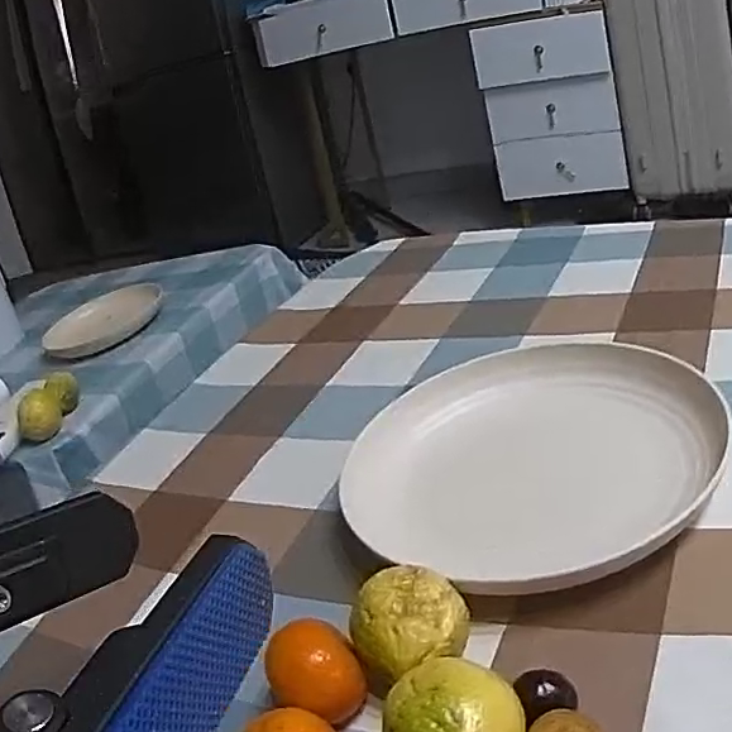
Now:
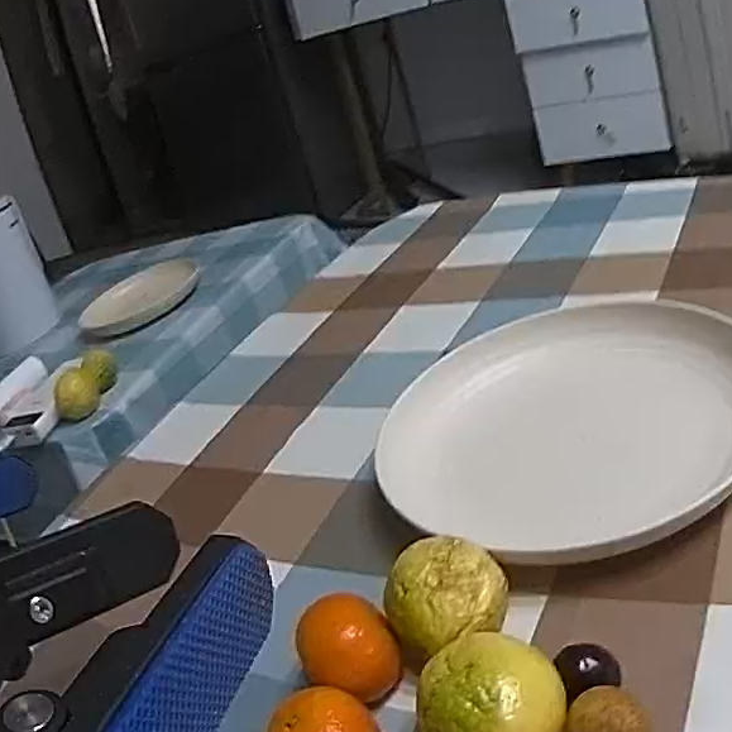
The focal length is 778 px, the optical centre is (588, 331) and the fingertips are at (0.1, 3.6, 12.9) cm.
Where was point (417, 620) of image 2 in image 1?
[383, 645]
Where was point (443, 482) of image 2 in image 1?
[405, 513]
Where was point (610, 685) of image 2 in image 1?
[567, 709]
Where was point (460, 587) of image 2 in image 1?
[424, 614]
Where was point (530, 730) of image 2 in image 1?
out of view
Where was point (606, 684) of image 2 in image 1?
[563, 708]
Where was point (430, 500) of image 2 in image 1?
[393, 530]
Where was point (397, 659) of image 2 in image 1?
[363, 682]
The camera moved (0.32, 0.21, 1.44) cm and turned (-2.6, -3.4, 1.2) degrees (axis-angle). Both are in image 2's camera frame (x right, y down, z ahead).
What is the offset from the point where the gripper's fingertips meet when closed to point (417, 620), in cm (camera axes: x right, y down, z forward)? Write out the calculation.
Match in image 1: (383, 645)
Lens distortion: too large to triangulate
Depth ≈ 26.2 cm
Right of the camera ≈ -6.2 cm
Down from the camera ≈ 10.4 cm
From the fingertips = (right, down, depth) - fingertips = (-6.2, 10.4, 26.2) - (0.1, 3.6, 12.9) = (-6.3, 6.8, 13.3) cm
Would closing now pinch that exact spot? no
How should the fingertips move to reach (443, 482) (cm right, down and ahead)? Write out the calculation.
Match in image 1: (405, 513)
Lens distortion: too large to triangulate
Depth ≈ 37.7 cm
Right of the camera ≈ -7.3 cm
Down from the camera ≈ 7.5 cm
From the fingertips = (right, down, depth) - fingertips = (-7.3, 7.5, 37.7) - (0.1, 3.6, 12.9) = (-7.4, 3.9, 24.8) cm
Would closing now pinch that exact spot? no
